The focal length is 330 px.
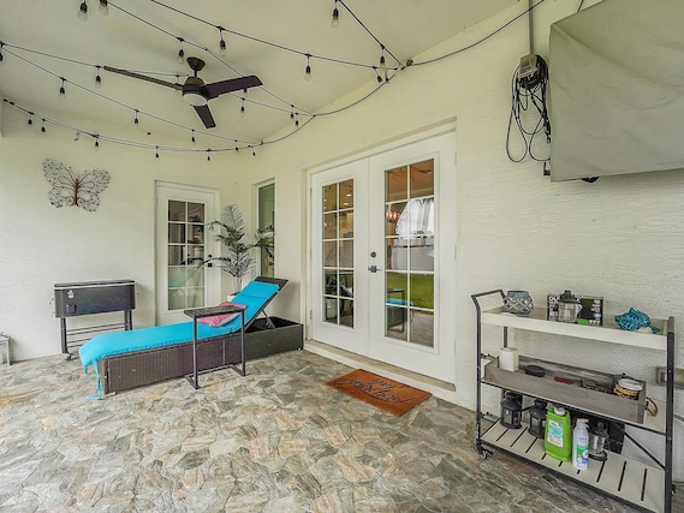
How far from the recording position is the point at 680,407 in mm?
1733

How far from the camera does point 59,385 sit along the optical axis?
2857mm

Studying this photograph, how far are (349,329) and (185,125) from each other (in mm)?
3305

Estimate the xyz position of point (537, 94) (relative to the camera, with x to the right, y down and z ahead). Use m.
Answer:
(1.27, -1.06, 2.17)

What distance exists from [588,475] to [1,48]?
4.87 m

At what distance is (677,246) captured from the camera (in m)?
1.75

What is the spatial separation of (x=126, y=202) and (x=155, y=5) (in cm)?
276

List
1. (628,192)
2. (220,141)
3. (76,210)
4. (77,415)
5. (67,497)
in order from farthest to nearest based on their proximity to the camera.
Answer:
(220,141) > (76,210) > (77,415) > (628,192) > (67,497)

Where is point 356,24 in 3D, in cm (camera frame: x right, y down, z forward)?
(10, -173, 244)

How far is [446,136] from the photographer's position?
281 cm

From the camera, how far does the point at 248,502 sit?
1.55m

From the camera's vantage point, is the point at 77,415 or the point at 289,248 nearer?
the point at 77,415

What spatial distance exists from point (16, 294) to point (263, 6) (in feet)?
13.1

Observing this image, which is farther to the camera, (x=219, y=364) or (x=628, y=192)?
(x=219, y=364)

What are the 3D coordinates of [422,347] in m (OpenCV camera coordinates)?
(0.73, 0.83, 3.00)

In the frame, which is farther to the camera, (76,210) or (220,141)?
(220,141)

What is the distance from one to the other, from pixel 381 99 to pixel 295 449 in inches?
119

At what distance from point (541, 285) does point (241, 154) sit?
4512 millimetres

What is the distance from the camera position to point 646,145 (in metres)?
1.65

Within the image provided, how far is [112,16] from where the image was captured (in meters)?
2.24

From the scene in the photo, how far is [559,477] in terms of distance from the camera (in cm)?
169

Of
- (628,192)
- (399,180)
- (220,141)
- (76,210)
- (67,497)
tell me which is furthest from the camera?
(220,141)

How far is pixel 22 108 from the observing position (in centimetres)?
350
